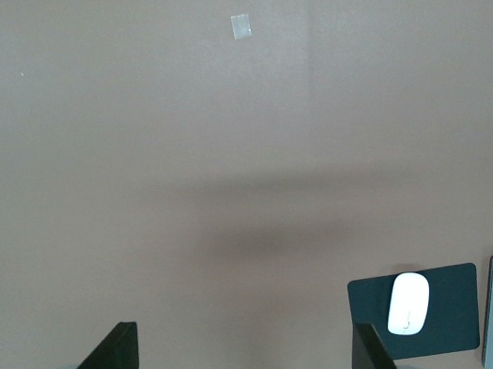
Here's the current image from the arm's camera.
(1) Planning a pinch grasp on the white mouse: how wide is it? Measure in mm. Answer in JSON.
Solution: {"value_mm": 57}
